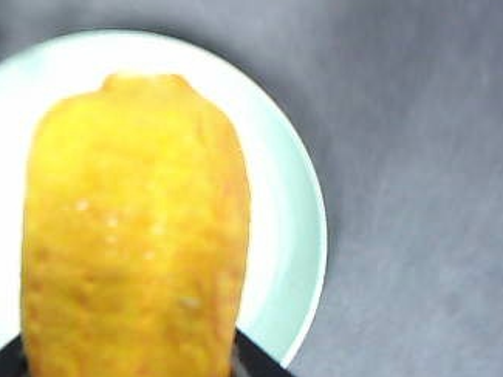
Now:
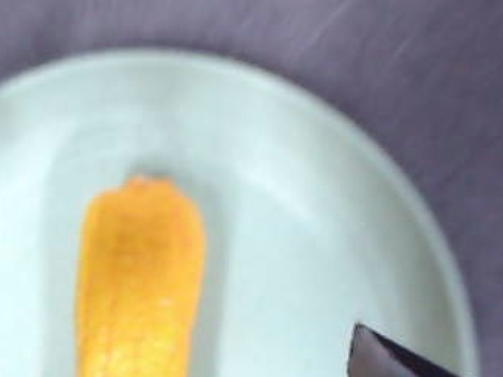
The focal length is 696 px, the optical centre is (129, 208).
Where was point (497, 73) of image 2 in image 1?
[375, 68]
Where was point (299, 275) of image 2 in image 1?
hidden
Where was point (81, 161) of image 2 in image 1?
hidden
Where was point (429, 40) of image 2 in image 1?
[334, 41]
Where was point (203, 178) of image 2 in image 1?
hidden
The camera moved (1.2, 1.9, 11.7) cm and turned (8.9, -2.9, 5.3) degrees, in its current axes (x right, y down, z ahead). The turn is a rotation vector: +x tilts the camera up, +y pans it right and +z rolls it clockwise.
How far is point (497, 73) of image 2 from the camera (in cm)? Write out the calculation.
Match in image 1: (375, 68)
Lens distortion: small
Without the rotation = (375, 68) rotated by (-8.9, 2.9, -5.3) degrees = (401, 153)
Disparity in x = 401 - 497 = -96 px
Pixels from centre = 401 - 129 = 272 px
Depth = (focal length * move right - pixels from centre * move ahead) / disparity = (696 * 1.2 - 272 * 11.7) / (-96) = (835.2 - 3182.4) / (-96) = -2347.2 / (-96) = 24.4 cm
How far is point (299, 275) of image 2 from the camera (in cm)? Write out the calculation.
Match in image 1: hidden, so can't triangulate
Depth ≈ 23.6 cm
